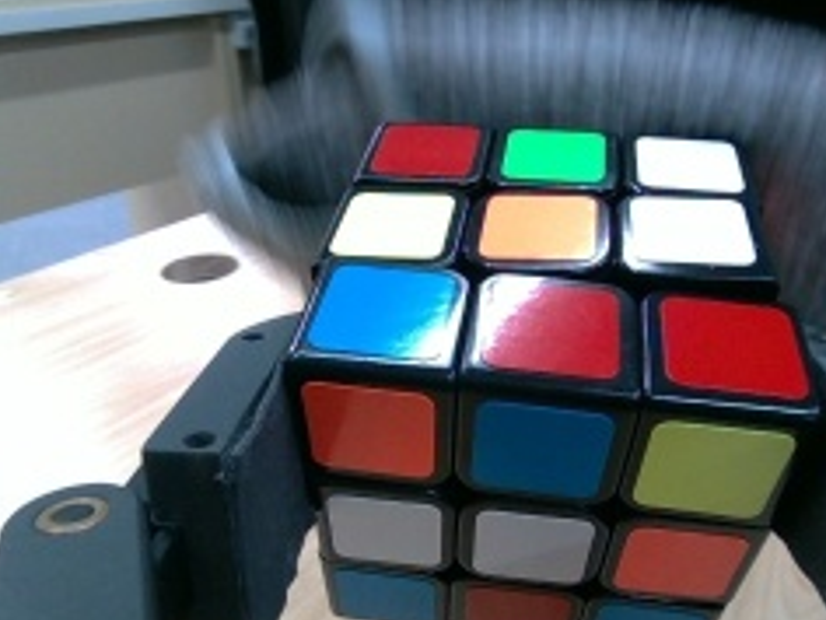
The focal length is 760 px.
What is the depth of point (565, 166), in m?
0.119
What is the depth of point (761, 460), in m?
0.085
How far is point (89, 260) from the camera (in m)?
0.498
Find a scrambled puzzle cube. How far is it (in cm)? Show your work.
Pixel: (551, 394)
Endpoints: (284, 361), (817, 414)
Span in the image = √((817 − 284)² + (414 − 361)²) = 536 px
Physical span ≈ 5.9 cm
Distance from the camera = focal length × physical span ÷ span in the image = 760 × 5.9 ÷ 536 = 8.4 cm
